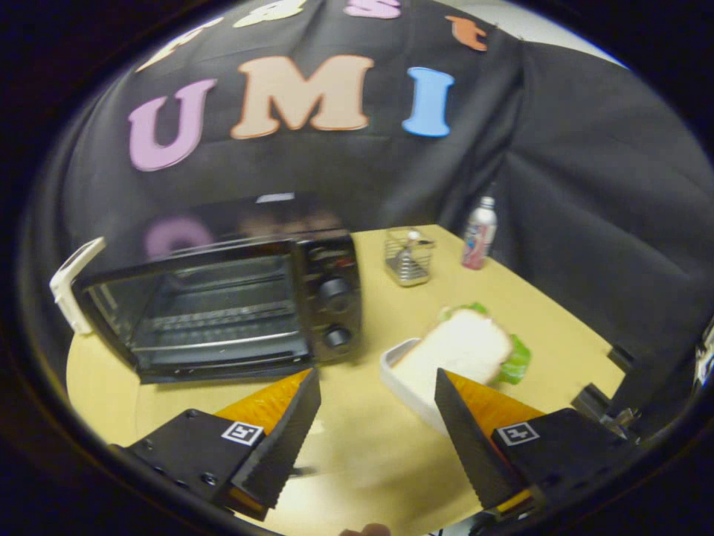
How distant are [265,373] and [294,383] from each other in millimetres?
169

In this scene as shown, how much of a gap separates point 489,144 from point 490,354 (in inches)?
34.86

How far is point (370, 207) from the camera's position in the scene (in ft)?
2.380

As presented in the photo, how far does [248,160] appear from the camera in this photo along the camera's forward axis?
53.4 centimetres

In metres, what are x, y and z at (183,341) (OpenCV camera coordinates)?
(-0.241, 0.108, 0.255)

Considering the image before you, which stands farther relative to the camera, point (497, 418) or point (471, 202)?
point (471, 202)

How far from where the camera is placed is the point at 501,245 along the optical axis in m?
0.872

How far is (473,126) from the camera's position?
63.3 cm

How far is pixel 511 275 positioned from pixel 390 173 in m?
0.475

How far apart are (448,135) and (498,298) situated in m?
0.613

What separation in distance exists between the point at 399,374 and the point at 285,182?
0.590 m

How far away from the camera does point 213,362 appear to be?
241mm

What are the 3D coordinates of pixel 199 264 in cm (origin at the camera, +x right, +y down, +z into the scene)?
(-13.2, -0.5, 17.4)

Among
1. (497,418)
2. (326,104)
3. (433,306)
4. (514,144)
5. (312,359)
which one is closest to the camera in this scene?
(497,418)

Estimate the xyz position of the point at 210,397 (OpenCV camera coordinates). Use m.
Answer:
(-0.199, 0.187, 0.230)

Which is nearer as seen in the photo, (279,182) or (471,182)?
(279,182)

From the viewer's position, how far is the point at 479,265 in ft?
1.748

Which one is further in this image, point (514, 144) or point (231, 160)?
point (514, 144)

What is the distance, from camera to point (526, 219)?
2.402 ft

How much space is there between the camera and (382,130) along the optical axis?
1.937 ft

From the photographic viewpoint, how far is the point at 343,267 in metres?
0.219

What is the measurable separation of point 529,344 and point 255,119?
2.692 feet

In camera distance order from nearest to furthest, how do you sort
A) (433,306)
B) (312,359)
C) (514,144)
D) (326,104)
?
(312,359) → (433,306) → (326,104) → (514,144)
